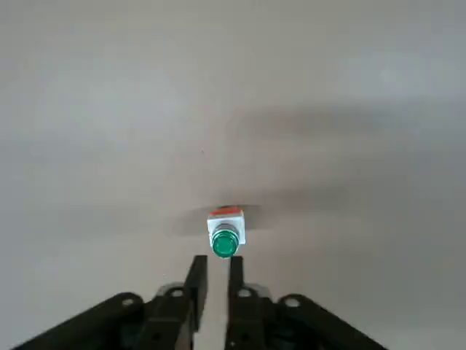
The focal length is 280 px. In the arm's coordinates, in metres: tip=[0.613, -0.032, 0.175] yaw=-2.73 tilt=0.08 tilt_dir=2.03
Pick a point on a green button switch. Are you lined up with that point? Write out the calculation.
Green button switch: pixel (226, 232)
Where the gripper would land: (229, 192)
Gap right in the image ≈ 0.000 m
Gap up in the image ≈ -0.021 m
Image right, in the arm's axes = (cos(yaw), sin(yaw)) = (cos(-2.73), sin(-2.73)) = (-0.916, -0.400)
Image up, in the arm's axes = (-sin(yaw), cos(yaw)) = (0.400, -0.916)
Move = gap right × image right + gap up × image up = 0.000 × (-0.916, -0.400) + (-0.021) × (0.400, -0.916) = (-0.008, 0.019) m
Target = tip + move = (0.613, -0.032) + (-0.008, 0.019) = (0.605, -0.013) m
Distance to move = √((-0.008)² + 0.019²) = 0.021 m
Lined up (within 0.02 m)? 0.021 ≥ 0.02, so no
